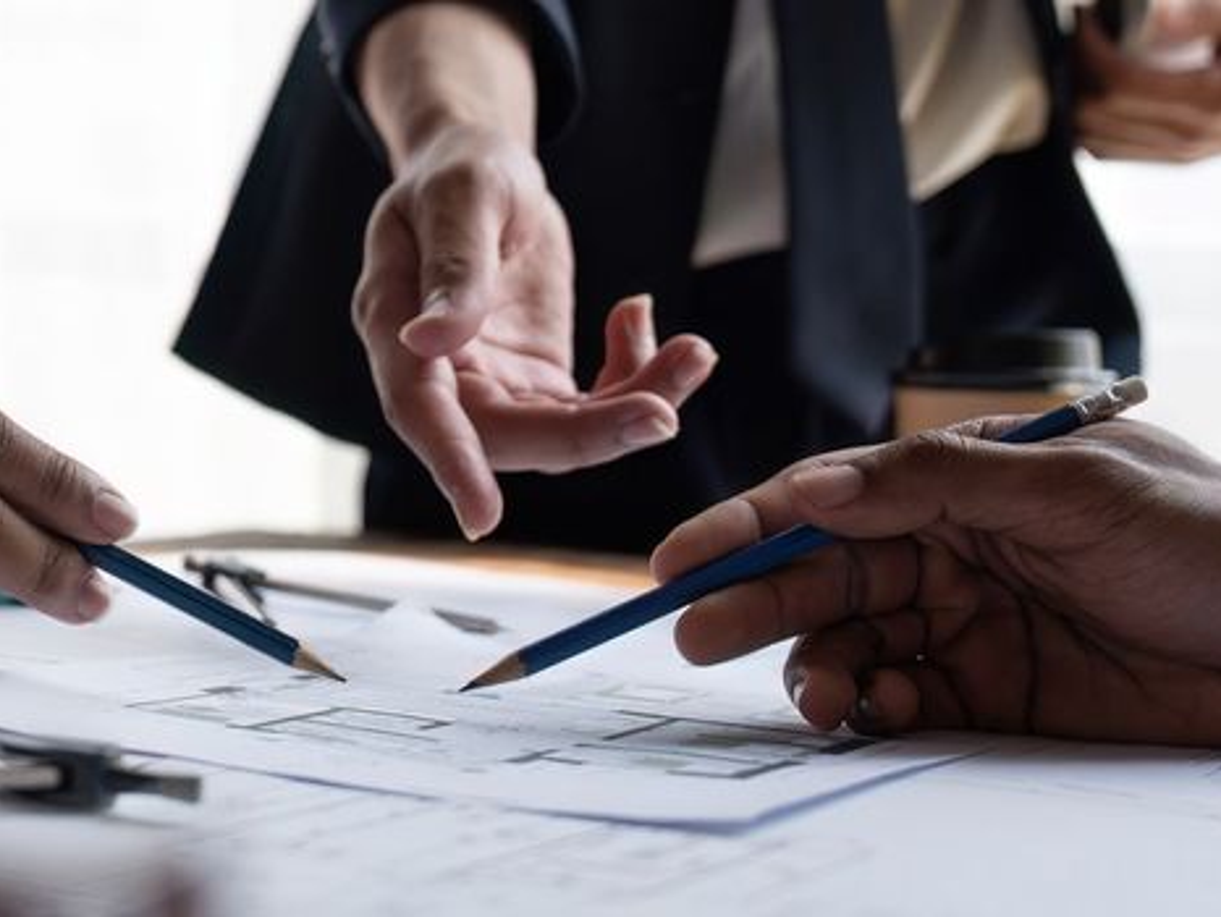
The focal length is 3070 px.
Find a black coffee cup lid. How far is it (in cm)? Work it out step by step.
Pixel: (1010, 360)
Edges: (900, 373), (1101, 355)
Size in the image = √((1101 - 900)² + (373 - 355)²) = 202 px
Physical size ≈ 7.8 cm
Distance = focal length · physical size / size in the image = 3070 · 7.8 / 202 = 118.5 cm
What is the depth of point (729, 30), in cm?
137.1
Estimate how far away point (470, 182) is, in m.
1.127
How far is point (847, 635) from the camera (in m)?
0.896
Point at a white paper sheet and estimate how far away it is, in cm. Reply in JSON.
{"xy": [441, 724], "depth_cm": 86.1}
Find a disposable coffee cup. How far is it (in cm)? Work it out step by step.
Pixel: (996, 375)
Edges: (894, 396), (1101, 355)
Size in the image = √((1101 - 894)² + (396 - 355)²) = 211 px
Physical size ≈ 8.1 cm
Distance = focal length · physical size / size in the image = 3070 · 8.1 / 211 = 117.9 cm
